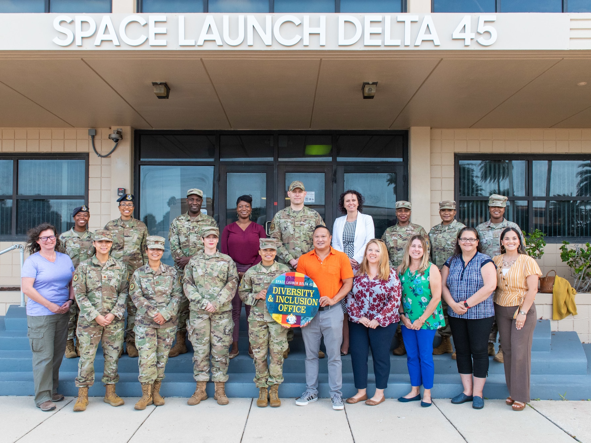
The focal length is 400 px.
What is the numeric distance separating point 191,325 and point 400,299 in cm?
202

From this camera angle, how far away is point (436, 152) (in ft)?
22.3

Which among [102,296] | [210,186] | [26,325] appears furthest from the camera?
[210,186]

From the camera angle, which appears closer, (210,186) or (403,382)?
(403,382)

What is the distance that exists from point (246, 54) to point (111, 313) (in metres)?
2.87

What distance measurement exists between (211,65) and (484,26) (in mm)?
2785

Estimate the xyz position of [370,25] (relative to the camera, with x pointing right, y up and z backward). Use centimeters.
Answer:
(74, 195, -399)

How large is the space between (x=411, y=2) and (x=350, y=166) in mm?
2561

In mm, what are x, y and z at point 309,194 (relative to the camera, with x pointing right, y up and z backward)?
(238, 461, -6858)

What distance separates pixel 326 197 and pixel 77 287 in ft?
13.7

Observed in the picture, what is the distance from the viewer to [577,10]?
5.48 m

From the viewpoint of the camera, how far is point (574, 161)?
23.0 feet

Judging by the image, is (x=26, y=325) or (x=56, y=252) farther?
(x=26, y=325)

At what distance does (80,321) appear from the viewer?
3.70 meters

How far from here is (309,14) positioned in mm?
3992

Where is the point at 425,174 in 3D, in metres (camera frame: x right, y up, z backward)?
(2.13, 0.77, -6.65)

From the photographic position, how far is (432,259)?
4.96 metres

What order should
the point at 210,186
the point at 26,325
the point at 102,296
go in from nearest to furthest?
1. the point at 102,296
2. the point at 26,325
3. the point at 210,186

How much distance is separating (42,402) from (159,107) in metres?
3.90

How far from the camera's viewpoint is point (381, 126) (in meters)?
6.70

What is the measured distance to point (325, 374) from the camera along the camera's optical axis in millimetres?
4294

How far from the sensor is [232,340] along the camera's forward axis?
4.42 m
